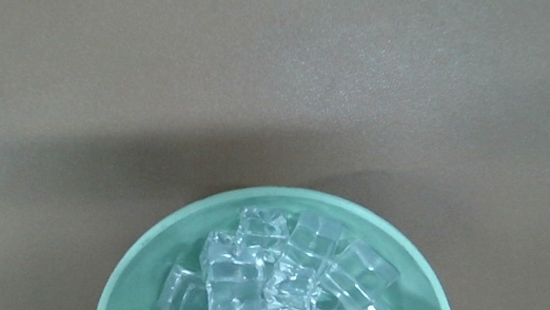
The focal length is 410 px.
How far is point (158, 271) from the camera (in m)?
0.171
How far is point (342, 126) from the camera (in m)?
0.184
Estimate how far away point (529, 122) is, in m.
0.183
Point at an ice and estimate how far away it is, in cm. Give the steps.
Pixel: (357, 276)
Opposite edges: (336, 256), (380, 297)
Apparent size = sqrt((380 - 336)^2 + (297 - 256)^2) = 60 px
Real size ≈ 2.6 cm
Distance = focal length * real size / apparent size = 410 * 2.6 / 60 = 17.8 cm
